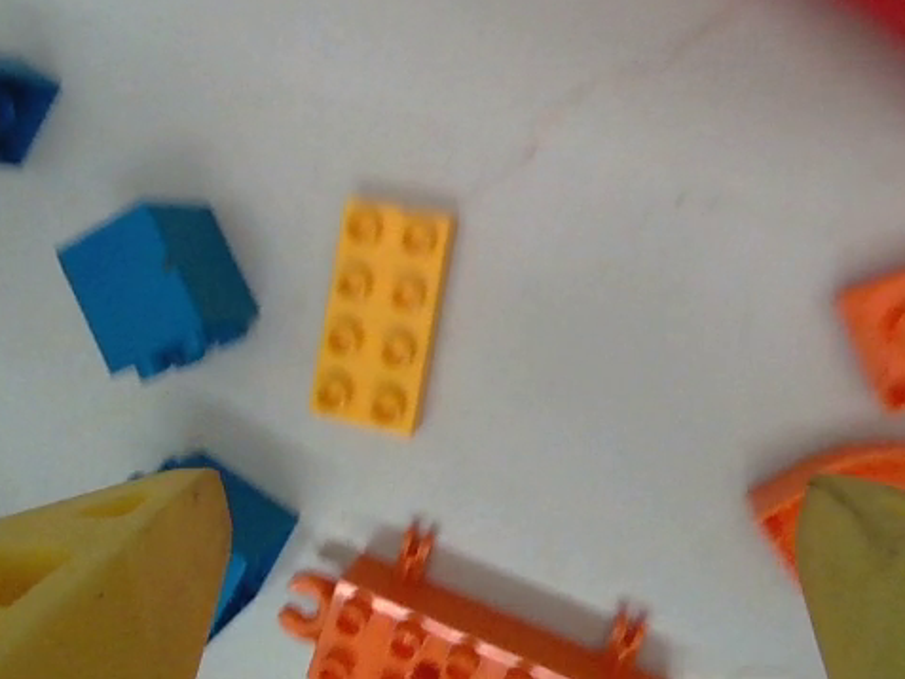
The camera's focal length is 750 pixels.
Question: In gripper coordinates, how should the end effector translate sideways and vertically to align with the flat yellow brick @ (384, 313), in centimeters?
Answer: 3.6 cm to the left, then 4.0 cm down.

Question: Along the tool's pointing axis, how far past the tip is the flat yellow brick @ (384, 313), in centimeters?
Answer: ~10.9 cm.

